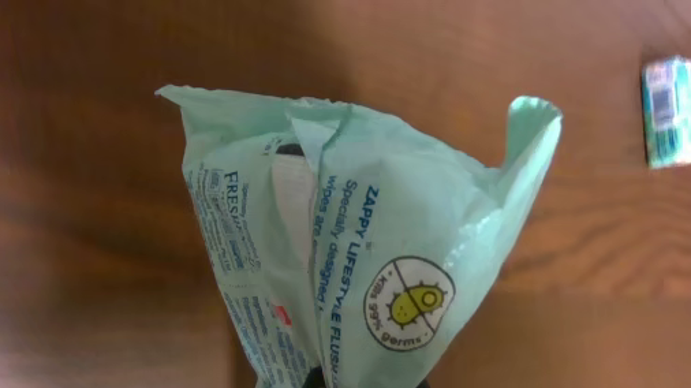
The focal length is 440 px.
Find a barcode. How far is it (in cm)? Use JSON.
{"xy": [663, 96], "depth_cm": 32.4}
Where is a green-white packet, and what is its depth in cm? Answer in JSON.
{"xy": [362, 223], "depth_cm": 7.3}
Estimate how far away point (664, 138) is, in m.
0.33
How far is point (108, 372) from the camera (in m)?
0.12
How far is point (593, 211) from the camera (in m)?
0.29
